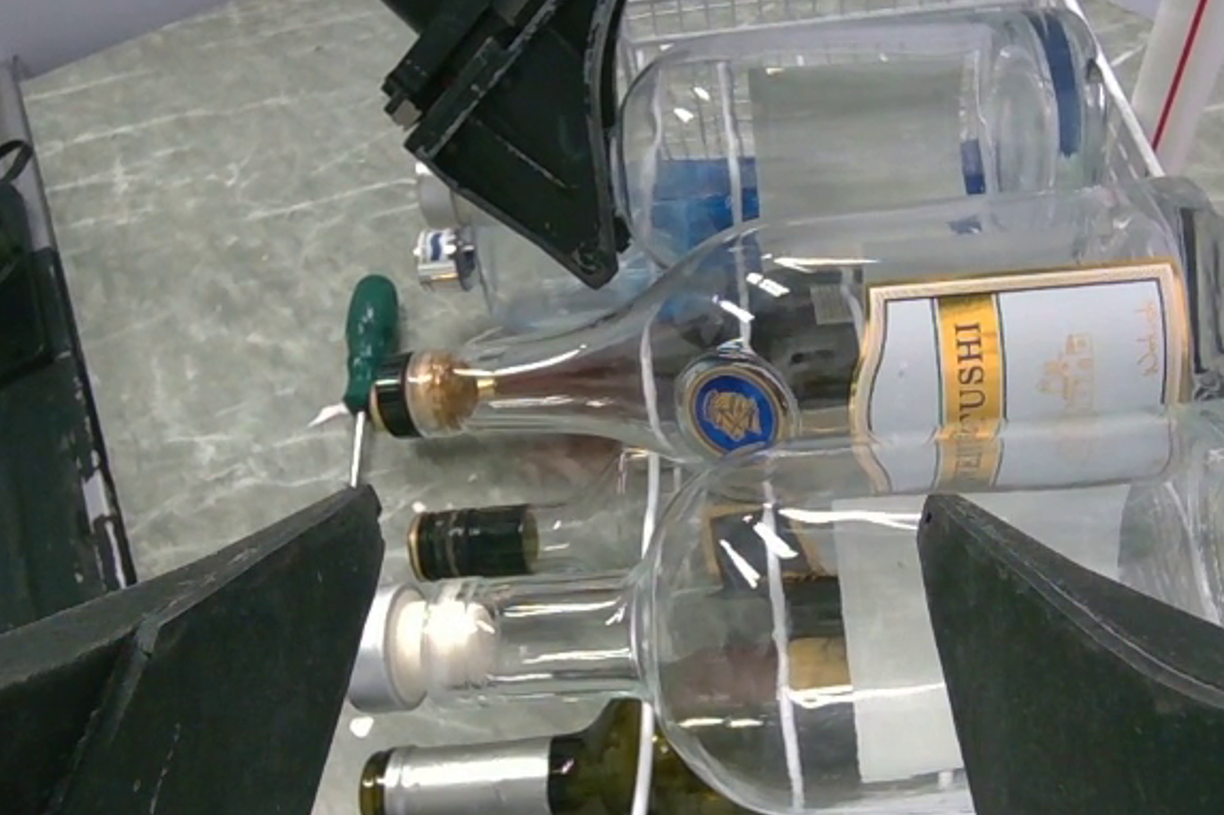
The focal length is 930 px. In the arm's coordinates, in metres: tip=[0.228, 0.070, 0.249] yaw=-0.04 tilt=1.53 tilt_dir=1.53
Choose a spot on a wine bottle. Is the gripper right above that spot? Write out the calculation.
Wine bottle: pixel (1005, 308)
Going straight down, the gripper lands at: (693, 695)
Gap right in the image ≈ 0.085 m
Gap up in the image ≈ 0.091 m
Image right, in the arm's axes = (cos(yaw), sin(yaw)) = (cos(-0.04), sin(-0.04)) = (0.999, -0.040)
Image up, in the arm's axes = (-sin(yaw), cos(yaw)) = (0.040, 0.999)
Move = gap right · image right + gap up · image up = 0.085 · (0.999, -0.040) + 0.091 · (0.040, 0.999) = (0.089, 0.088) m
Goal = tip + move = (0.228, 0.070) + (0.089, 0.088) = (0.317, 0.158) m
Length of the move = √(0.089² + 0.088²) = 0.125 m
Lined up (within 0.02 m)? 0.125 ≥ 0.02, so no
